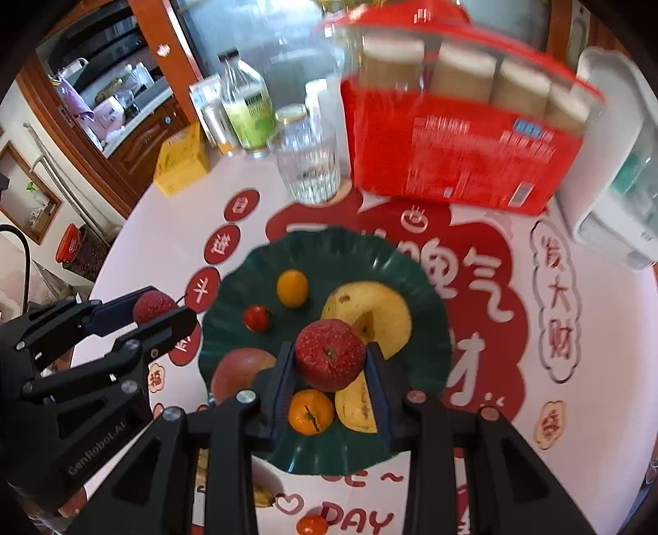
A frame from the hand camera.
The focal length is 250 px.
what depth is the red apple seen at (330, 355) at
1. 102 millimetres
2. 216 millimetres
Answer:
1
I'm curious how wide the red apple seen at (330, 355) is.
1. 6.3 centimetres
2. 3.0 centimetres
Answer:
2
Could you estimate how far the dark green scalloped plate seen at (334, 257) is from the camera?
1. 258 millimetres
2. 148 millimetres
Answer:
1
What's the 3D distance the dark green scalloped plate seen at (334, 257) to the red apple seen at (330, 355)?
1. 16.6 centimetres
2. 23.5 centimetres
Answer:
1
